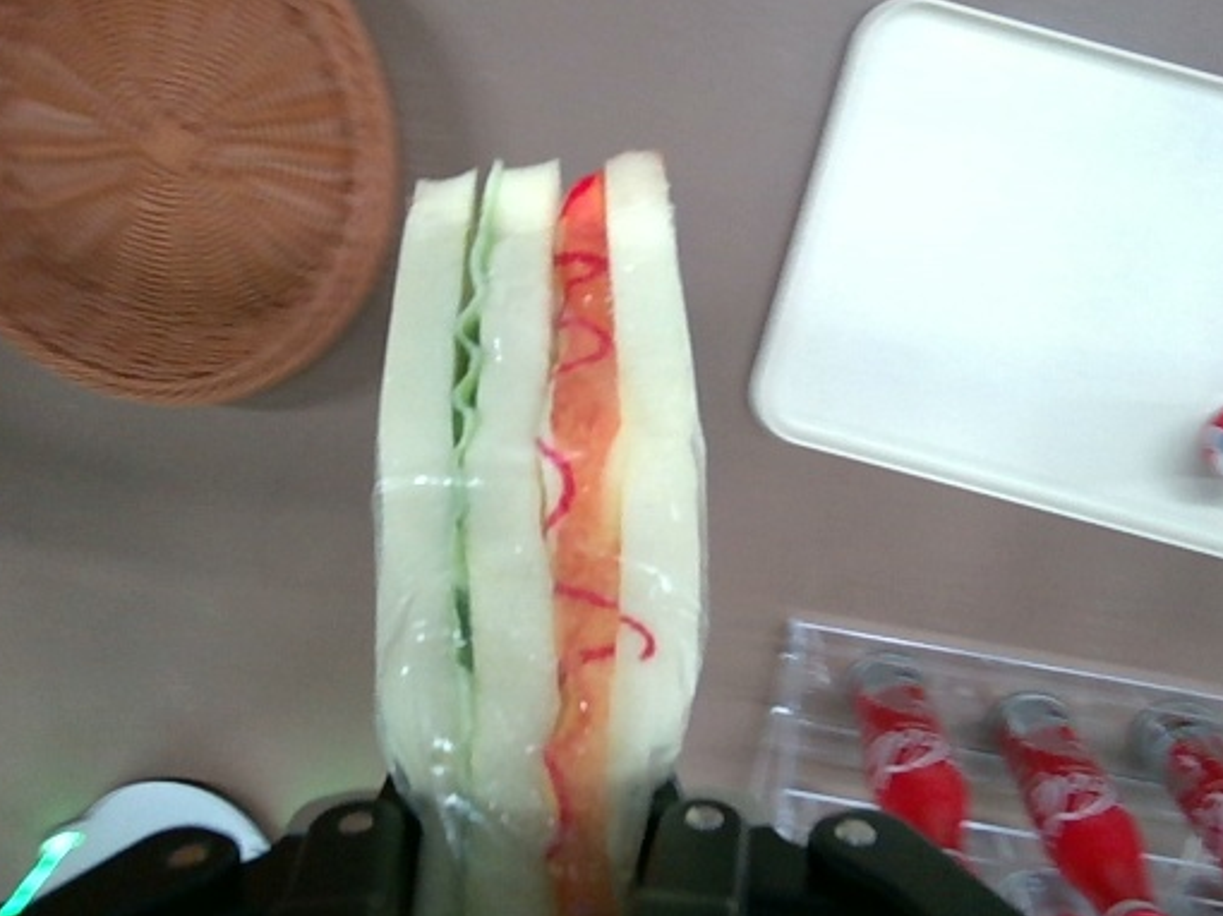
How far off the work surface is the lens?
roughly 55.6 cm
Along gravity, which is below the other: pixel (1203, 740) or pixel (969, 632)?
pixel (969, 632)
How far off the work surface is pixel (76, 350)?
roughly 4.1 cm
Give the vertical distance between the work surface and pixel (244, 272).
roughly 1.7 cm
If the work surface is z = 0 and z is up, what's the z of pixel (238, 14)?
roughly 1.6 cm
